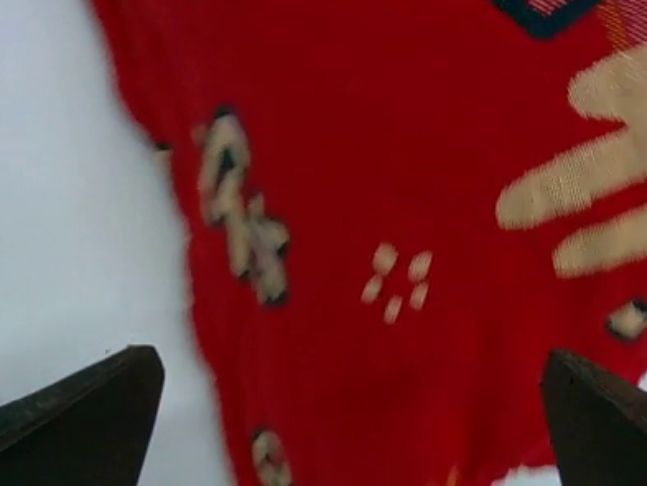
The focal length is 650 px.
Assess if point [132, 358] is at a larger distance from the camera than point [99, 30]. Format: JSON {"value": false}
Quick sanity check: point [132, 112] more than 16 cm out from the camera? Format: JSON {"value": true}
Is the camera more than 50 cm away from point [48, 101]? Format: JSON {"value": false}
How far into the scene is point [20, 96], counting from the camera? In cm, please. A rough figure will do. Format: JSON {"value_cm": 34}
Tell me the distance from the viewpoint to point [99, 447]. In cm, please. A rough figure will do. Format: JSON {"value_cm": 12}
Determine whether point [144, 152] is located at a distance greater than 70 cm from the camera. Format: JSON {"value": false}
